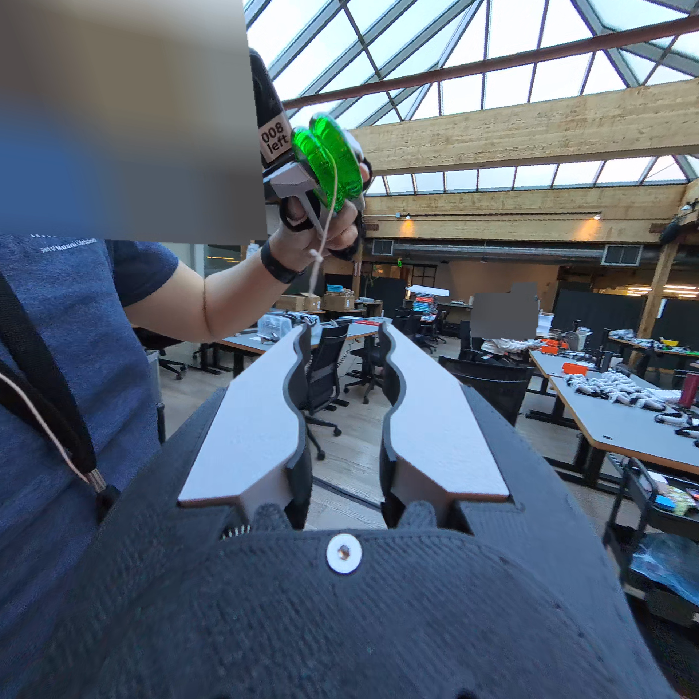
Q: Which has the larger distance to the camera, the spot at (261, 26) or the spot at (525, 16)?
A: the spot at (525, 16)
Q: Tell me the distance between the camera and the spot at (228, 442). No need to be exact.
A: around 75 mm
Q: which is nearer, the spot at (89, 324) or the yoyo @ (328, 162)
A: the yoyo @ (328, 162)
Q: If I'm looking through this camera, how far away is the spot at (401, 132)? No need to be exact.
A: around 3840 mm
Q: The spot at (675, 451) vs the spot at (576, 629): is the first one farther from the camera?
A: yes
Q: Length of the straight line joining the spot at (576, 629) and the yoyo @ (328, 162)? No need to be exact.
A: around 216 mm
